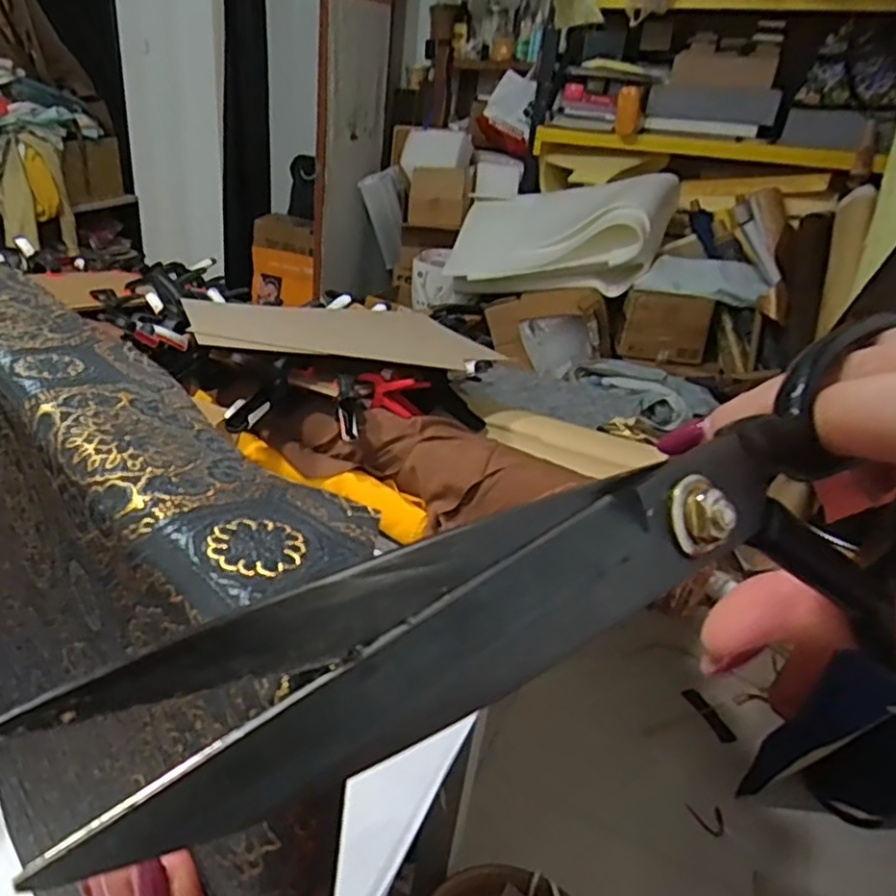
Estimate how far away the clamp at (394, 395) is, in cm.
96.1
